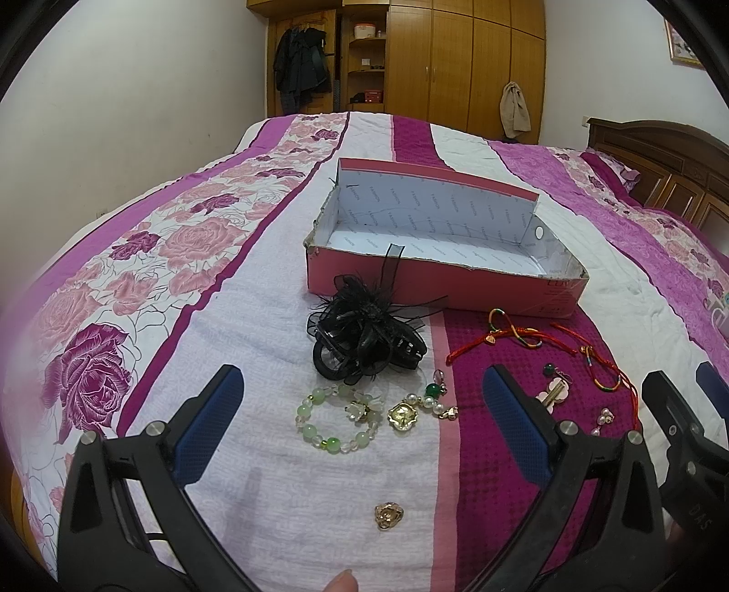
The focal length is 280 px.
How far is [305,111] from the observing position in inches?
99.16

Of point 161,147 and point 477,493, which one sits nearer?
point 477,493

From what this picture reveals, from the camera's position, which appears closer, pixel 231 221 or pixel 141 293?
pixel 141 293

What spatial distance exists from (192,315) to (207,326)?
0.021 metres

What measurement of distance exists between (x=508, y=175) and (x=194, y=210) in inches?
37.76

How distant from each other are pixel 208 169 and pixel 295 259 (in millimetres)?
702

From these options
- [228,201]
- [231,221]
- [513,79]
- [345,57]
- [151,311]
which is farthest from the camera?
[345,57]

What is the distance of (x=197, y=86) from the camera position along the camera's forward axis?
1435mm

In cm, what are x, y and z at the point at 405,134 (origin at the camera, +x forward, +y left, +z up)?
(105.2, -19.5, 66.4)

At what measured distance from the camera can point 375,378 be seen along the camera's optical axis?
6.84 inches

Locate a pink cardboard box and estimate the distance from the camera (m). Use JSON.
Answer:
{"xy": [460, 292], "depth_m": 0.217}

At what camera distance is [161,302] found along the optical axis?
21.5cm

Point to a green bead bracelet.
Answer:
(335,421)

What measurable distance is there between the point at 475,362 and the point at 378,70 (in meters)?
2.873

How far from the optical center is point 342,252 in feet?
0.683

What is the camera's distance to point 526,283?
0.204 metres

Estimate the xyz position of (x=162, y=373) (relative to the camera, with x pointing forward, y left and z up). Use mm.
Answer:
(157, 140, -59)

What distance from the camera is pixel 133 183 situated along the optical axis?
46.01 inches

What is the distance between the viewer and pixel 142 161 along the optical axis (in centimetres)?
118.8
